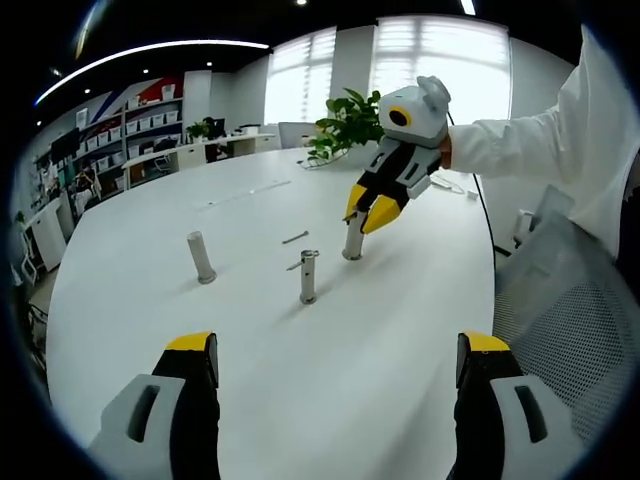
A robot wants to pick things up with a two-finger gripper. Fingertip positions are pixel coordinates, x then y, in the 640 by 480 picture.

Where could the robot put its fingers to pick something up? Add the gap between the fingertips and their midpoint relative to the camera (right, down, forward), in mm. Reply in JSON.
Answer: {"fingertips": [[185, 261], [215, 251]], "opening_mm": 41, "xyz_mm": [-163, 15, 223]}

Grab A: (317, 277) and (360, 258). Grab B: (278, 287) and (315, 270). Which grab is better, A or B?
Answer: B

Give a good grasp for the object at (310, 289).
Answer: [[283, 274], [327, 285]]

